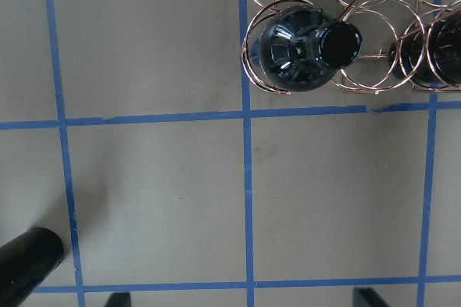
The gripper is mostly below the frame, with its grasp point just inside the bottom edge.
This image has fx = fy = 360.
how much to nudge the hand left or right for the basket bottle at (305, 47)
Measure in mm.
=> 52 millimeters to the right, roughly.
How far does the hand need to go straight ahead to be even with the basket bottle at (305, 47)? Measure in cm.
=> Something like 10.5 centimeters.
